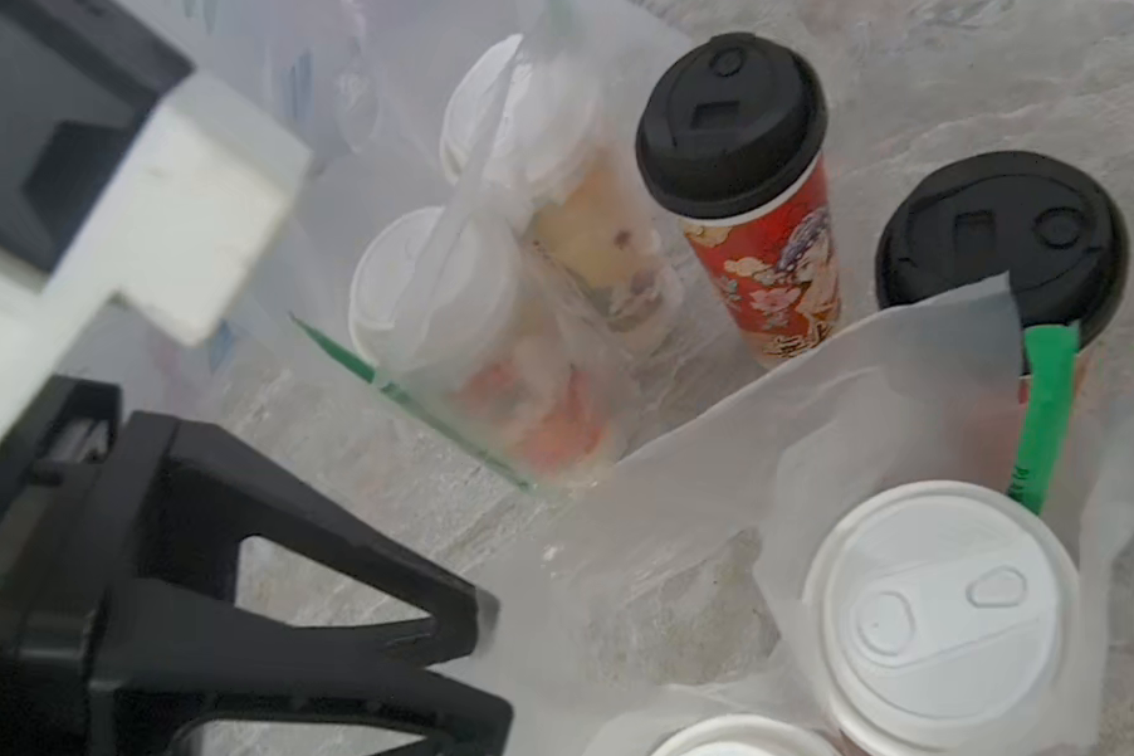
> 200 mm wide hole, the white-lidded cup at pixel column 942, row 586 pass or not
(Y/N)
Y
